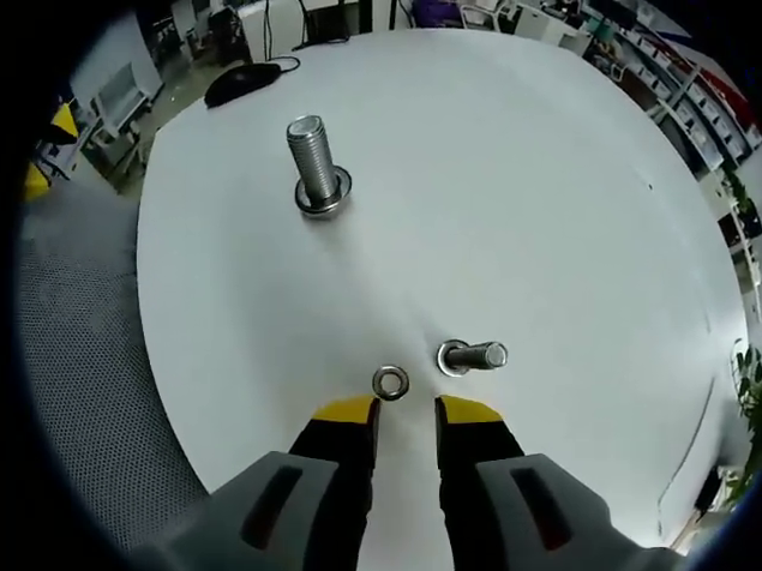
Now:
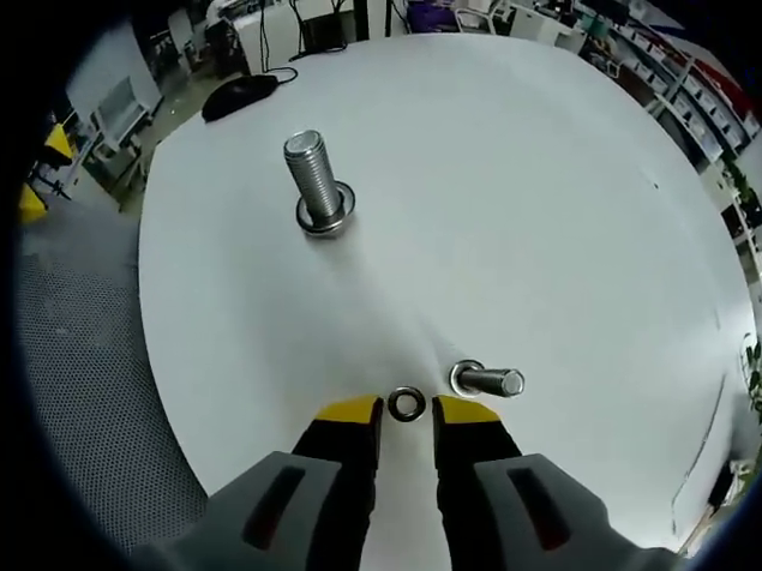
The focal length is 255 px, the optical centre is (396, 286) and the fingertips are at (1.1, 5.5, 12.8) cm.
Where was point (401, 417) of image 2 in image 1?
[385, 396]
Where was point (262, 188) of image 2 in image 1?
[262, 172]
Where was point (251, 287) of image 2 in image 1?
[248, 266]
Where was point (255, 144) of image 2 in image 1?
[255, 131]
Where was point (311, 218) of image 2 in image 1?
[309, 200]
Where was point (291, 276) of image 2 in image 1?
[287, 256]
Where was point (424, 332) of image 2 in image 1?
[416, 319]
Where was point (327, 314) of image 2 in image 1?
[320, 294]
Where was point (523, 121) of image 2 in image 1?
[521, 118]
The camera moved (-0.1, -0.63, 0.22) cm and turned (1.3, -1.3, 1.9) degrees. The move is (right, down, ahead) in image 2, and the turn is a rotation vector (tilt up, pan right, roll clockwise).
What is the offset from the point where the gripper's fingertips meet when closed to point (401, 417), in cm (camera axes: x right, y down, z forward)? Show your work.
Match in image 1: (385, 396)
Lens distortion: too large to triangulate
Depth by eye: about 11.8 cm
Right of the camera: about 0.3 cm
Down from the camera: about 6.7 cm
From the fingertips = (right, down, depth) - fingertips = (0.3, 6.7, 11.8) - (1.1, 5.5, 12.8) = (-0.8, 1.2, -1.0) cm
Is that point where the fingertips would close? maybe
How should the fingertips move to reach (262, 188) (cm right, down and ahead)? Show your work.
Match in image 1: (262, 172)
Lens distortion: too large to triangulate
Depth by eye: about 16.6 cm
Right of the camera: about -10.3 cm
Down from the camera: about -7.6 cm
From the fingertips = (right, down, depth) - fingertips = (-10.3, -7.6, 16.6) - (1.1, 5.5, 12.8) = (-11.4, -13.1, 3.8) cm
Is that point where the fingertips would close? no
